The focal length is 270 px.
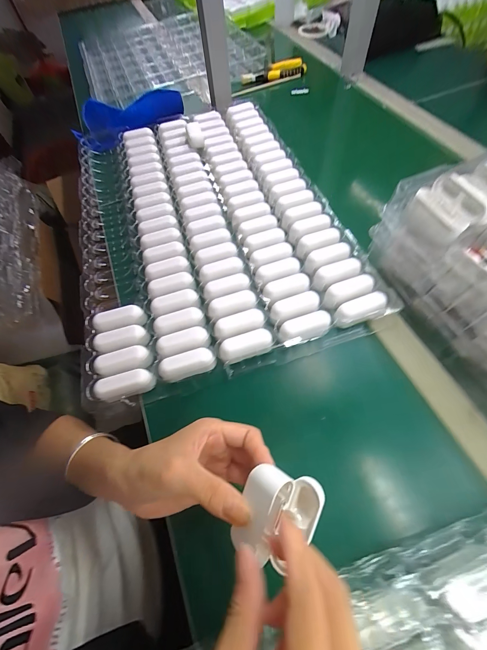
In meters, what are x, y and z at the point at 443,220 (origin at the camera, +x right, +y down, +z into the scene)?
(0.209, -0.108, 0.281)

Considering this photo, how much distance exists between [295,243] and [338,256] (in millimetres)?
65

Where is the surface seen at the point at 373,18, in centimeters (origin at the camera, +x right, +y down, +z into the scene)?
(26.5, -62.5, 54.9)

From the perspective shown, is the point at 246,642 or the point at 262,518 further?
the point at 262,518

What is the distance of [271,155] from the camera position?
18.87 inches

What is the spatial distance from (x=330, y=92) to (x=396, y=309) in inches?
30.63

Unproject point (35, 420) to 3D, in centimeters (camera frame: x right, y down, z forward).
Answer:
(-25.1, 11.5, 32.6)

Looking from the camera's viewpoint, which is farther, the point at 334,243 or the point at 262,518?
the point at 334,243

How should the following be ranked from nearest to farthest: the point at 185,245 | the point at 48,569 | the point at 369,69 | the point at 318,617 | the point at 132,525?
1. the point at 318,617
2. the point at 48,569
3. the point at 132,525
4. the point at 185,245
5. the point at 369,69

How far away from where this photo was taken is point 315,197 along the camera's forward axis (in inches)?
16.57

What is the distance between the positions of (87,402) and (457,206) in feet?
1.474

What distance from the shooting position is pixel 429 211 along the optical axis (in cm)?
28.8

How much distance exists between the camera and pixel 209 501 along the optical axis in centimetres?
18.5

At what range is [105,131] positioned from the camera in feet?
1.801

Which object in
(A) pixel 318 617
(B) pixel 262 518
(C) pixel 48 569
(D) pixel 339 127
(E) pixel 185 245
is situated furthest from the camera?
(D) pixel 339 127

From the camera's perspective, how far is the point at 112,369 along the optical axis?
0.316 meters

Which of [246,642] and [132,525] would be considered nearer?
[246,642]

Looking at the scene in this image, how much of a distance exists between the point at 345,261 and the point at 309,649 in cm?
34.9

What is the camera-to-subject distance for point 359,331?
0.337m

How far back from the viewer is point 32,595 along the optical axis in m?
0.202

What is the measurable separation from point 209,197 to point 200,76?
471 millimetres

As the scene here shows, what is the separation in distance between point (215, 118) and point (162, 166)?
161 mm

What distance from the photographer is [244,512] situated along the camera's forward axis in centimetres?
18.0
